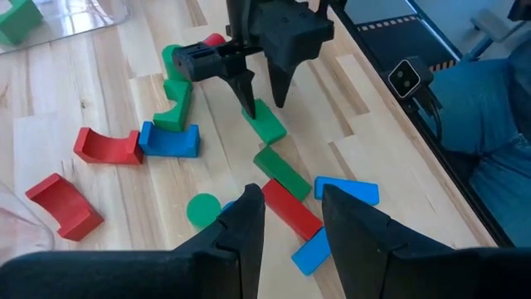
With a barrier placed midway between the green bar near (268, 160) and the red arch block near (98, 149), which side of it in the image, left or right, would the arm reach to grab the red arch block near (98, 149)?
left
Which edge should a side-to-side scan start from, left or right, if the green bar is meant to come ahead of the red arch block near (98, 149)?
right
